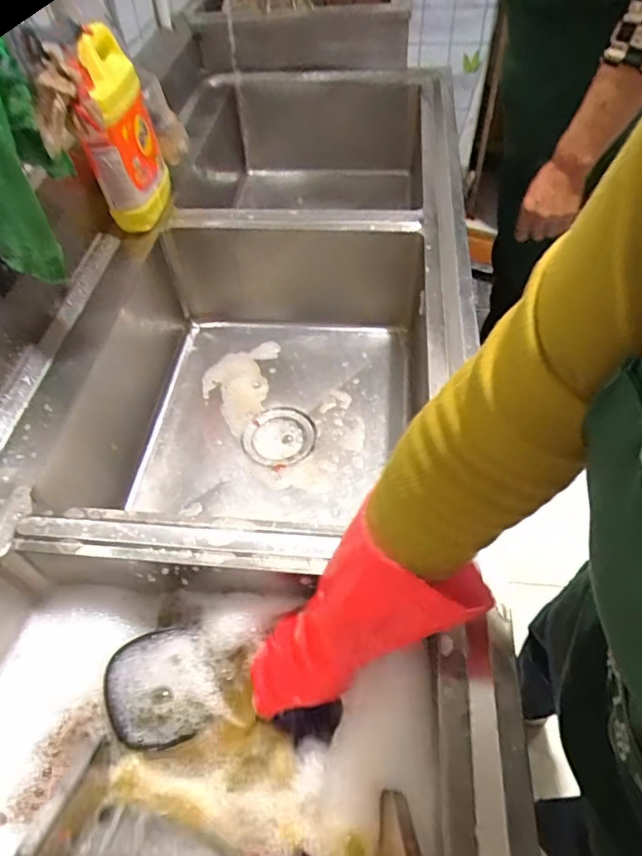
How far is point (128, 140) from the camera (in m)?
0.733
